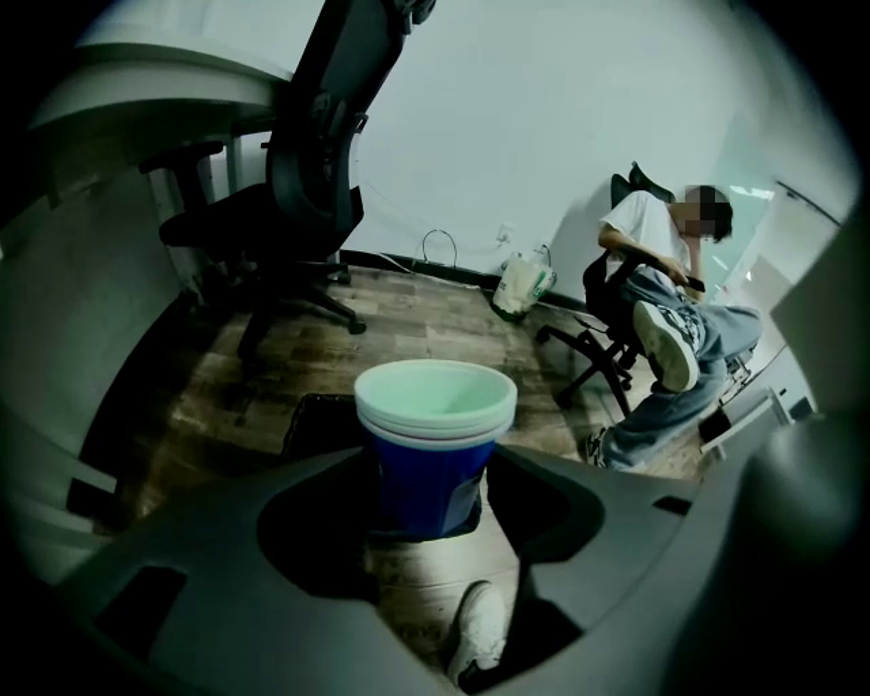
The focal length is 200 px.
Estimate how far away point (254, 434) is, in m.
0.43
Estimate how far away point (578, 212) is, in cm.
90.3
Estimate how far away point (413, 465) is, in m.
0.07
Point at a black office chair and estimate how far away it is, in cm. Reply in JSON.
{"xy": [306, 205], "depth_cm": 35.0}
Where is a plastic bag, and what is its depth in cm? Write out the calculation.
Location: (525, 287)
Edge pixels: (495, 310), (541, 261)
Size in the image = √((541 − 495)² + (310 − 261)²) = 67 px
Actual size ≈ 33.8 cm
Distance from the camera = focal length × actual size / size in the image = 200 × 33.8 / 67 = 100.9 cm
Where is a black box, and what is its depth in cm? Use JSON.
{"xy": [316, 423], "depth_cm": 27.2}
